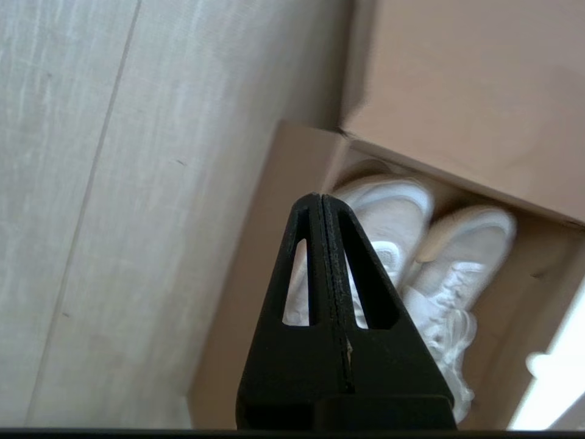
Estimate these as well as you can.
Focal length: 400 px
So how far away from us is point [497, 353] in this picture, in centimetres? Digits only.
41.1
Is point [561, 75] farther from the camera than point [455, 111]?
Yes
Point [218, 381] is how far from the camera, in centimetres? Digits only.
34.6
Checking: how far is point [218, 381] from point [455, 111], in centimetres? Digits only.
29.4
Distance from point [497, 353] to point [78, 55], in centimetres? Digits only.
46.8
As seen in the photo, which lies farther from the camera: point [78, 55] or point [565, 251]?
point [565, 251]
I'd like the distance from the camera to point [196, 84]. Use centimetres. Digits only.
31.3
